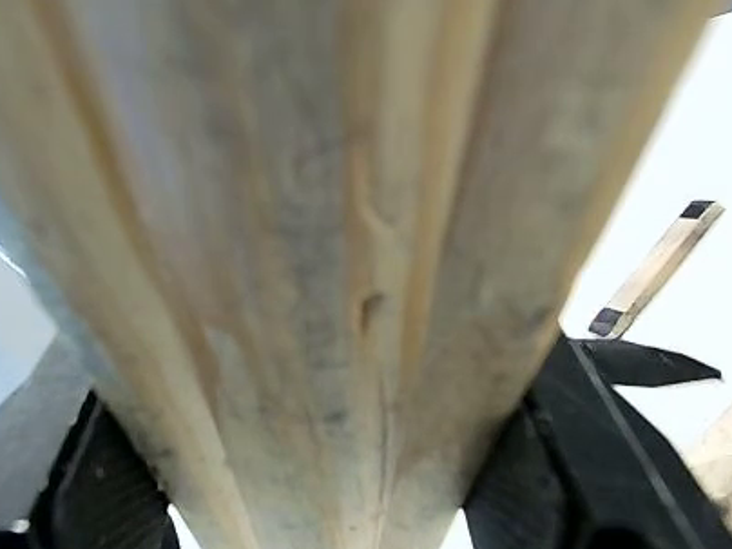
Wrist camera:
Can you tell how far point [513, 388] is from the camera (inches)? 2.5 inches
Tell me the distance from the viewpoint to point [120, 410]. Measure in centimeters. 6.1 centimeters
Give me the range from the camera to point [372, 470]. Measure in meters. 0.069 meters
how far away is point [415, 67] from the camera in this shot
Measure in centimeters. 4.2 centimeters
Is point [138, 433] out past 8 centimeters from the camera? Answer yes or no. no
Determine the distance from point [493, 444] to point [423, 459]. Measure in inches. 0.3 inches
